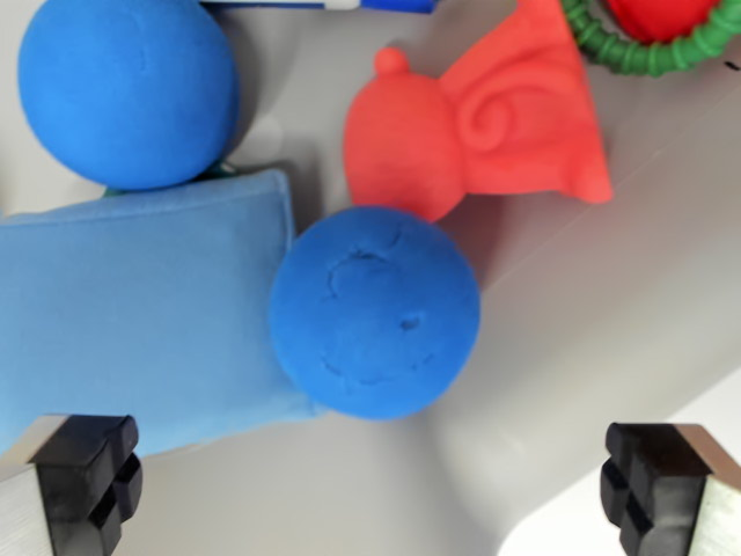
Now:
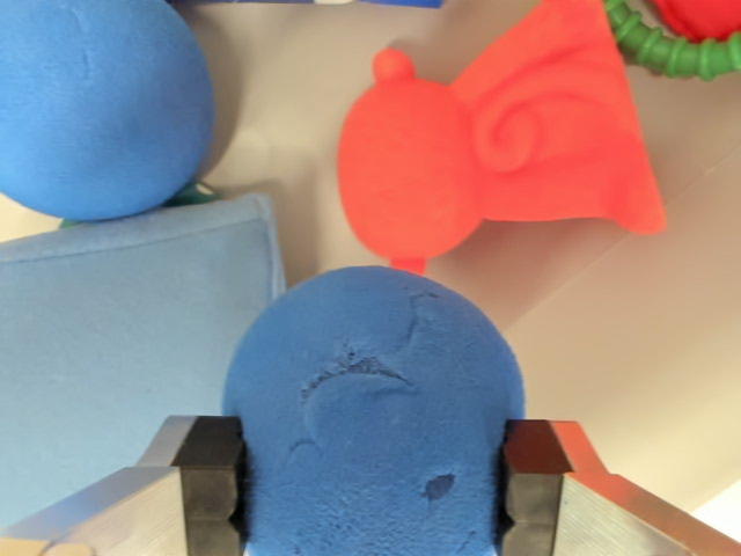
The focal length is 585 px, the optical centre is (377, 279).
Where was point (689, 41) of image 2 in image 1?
[641, 43]
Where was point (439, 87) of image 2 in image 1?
[429, 80]
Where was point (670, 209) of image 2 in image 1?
[624, 186]
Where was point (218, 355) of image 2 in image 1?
[242, 303]
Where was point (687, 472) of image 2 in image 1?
[631, 400]
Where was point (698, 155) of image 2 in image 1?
[650, 141]
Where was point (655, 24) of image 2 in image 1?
[613, 30]
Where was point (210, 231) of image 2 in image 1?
[235, 200]
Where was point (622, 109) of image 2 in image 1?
[578, 99]
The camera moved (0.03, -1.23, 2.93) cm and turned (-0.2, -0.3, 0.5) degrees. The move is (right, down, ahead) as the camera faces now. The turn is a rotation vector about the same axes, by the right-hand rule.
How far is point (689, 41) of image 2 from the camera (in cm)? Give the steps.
In image 1: (641, 43)
Lens distortion: small
Without the rotation = (641, 43) rotated by (0.2, 0.3, -0.5) degrees = (643, 38)
Disparity in x = 643 - 689 = -46 px
Pixels from centre = 643 - 377 = 266 px
Depth = (focal length * move right - pixels from centre * move ahead) / disparity = (585 * 0.03 - 266 * 2.93) / (-46) = (17.55 - 779.38) / (-46) = -761.83 / (-46) = 16.6 cm
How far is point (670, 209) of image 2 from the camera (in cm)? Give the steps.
In image 1: (624, 186)
Lens distortion: small
Without the rotation = (624, 186) rotated by (0.2, 0.3, -0.5) degrees = (627, 182)
Disparity in x = 627 - 670 = -43 px
Pixels from centre = 627 - 377 = 250 px
Depth = (focal length * move right - pixels from centre * move ahead) / disparity = (585 * 0.03 - 250 * 2.93) / (-43) = (17.55 - 732.5) / (-43) = -714.95 / (-43) = 16.6 cm
